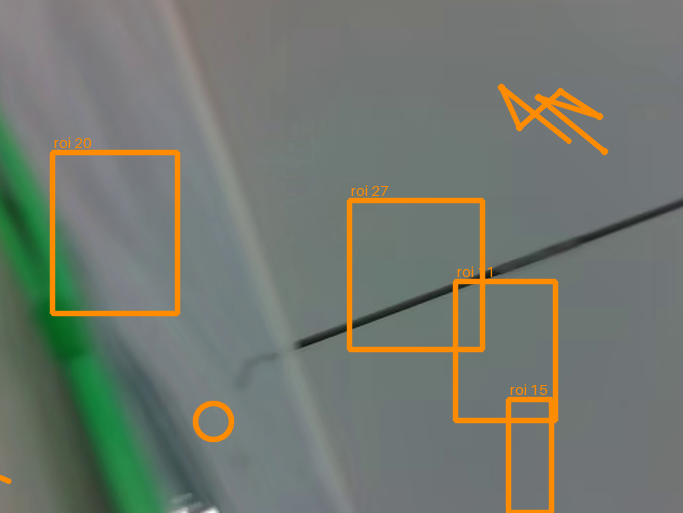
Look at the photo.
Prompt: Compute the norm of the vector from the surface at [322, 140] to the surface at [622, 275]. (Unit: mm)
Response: Roughly 170 mm in a straight line.

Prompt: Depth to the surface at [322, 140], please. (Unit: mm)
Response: The camera is 472 mm from the surface at [322, 140].

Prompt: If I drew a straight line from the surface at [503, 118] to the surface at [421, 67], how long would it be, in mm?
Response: I get 52 mm.

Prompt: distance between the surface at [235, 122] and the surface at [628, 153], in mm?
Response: Straight line: 204 mm.

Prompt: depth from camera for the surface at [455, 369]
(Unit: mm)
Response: That's 440 mm.

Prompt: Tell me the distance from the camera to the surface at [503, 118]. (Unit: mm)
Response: Close to 457 mm.

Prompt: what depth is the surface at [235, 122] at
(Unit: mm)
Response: Around 479 mm.

